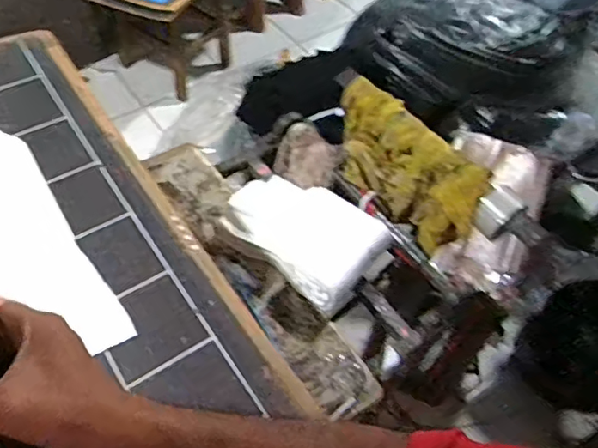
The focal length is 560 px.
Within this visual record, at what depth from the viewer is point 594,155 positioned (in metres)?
1.713

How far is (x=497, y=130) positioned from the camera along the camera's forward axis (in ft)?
5.590

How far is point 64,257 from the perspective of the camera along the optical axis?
0.626 meters

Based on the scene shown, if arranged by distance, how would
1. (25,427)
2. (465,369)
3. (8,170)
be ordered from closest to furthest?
(25,427) < (8,170) < (465,369)

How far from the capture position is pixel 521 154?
138.1cm

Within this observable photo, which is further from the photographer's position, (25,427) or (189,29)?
(189,29)

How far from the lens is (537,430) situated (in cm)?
162.8

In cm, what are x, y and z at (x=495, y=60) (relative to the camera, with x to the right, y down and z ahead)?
(52.5, -43.9, 152.5)

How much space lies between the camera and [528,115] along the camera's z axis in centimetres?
159.7

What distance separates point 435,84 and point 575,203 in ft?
2.079

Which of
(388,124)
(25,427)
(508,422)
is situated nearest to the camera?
(25,427)

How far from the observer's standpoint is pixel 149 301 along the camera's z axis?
603mm

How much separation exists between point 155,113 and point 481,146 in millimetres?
1309

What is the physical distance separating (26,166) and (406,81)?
1260 mm

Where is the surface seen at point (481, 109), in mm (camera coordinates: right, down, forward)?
(534, -337, 1666)

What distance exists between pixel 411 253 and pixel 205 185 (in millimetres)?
392

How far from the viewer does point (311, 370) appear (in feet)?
2.697

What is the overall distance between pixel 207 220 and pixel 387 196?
34.1 centimetres

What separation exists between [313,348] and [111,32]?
77.28 inches

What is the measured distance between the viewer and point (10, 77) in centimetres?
79.3

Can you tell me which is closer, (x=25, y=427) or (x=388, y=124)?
(x=25, y=427)

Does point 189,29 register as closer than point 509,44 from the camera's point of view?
No

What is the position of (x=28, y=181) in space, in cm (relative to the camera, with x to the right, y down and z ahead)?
(-34.2, -5.4, 68.6)
